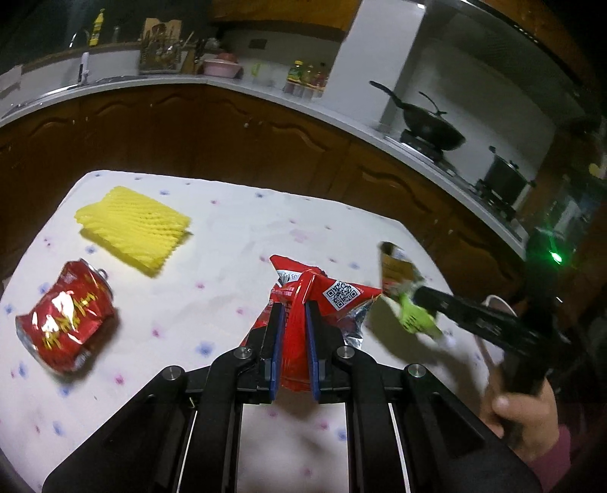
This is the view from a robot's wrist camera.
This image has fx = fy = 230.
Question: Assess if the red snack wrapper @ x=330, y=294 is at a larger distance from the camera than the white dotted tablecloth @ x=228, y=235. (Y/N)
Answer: N

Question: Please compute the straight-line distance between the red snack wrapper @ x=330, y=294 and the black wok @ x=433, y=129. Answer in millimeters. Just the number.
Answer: 1002

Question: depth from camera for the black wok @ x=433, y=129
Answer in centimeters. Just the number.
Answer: 76.0

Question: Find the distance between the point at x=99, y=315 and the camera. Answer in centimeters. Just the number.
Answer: 13.3

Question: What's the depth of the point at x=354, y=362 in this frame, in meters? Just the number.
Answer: 0.069

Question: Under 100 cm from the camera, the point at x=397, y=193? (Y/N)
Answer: Y

